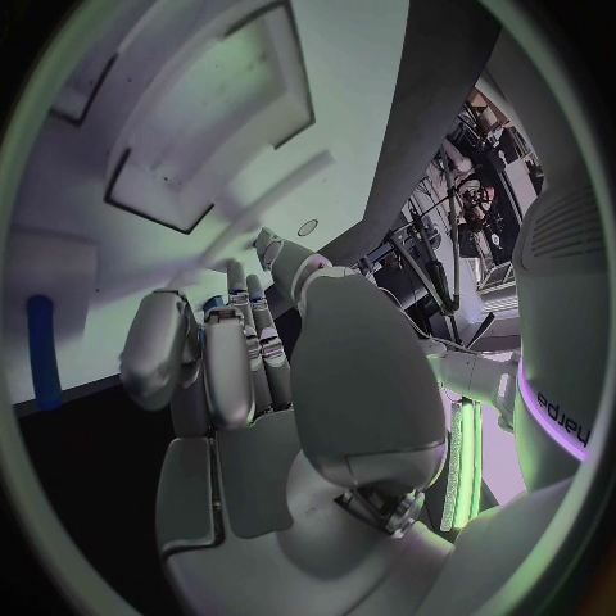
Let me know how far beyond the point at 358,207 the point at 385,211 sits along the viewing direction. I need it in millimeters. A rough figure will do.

by 78 mm

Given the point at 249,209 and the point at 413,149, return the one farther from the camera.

The point at 413,149 is the more distant one.

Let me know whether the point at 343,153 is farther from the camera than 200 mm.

no

